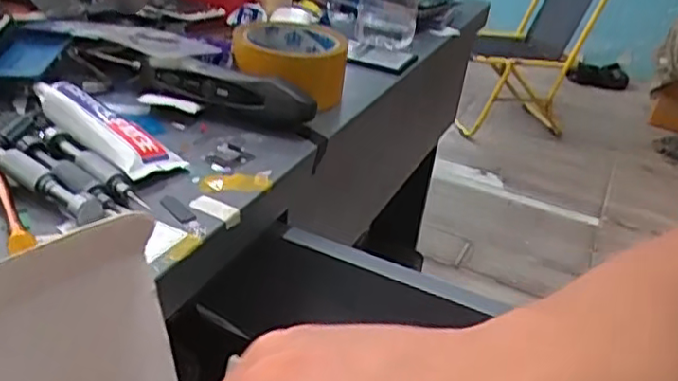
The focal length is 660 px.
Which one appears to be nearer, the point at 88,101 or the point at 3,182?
the point at 3,182

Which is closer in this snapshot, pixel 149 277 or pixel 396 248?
pixel 149 277

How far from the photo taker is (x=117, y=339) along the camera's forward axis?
0.23 meters

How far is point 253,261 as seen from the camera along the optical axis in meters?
0.50

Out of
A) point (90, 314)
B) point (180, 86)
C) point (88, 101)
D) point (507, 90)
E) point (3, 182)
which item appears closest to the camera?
point (90, 314)

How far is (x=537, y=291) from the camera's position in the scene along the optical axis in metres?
1.63

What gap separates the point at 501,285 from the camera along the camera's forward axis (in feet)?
5.28

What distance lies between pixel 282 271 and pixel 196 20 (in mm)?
308

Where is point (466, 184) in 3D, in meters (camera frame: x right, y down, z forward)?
(0.414, -0.020, 2.136)

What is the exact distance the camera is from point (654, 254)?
0.908 feet

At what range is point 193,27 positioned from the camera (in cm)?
67.5

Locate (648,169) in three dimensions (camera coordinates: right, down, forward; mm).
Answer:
(1003, -69, 2131)

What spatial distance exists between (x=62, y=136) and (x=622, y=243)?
1863 millimetres

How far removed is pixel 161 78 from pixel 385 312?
248 mm

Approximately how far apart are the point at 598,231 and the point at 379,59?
4.720 ft

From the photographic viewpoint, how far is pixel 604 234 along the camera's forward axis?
6.256 ft

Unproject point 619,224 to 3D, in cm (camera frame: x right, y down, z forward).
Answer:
(85.3, 10.2, 199.6)

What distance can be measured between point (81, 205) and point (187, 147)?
4.49 inches

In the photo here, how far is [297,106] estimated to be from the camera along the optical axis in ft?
1.62

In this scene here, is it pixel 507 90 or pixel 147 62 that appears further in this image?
pixel 507 90

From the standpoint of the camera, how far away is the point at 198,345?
512 mm

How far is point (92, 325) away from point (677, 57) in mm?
2467

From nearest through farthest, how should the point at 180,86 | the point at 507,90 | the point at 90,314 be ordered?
the point at 90,314 → the point at 180,86 → the point at 507,90
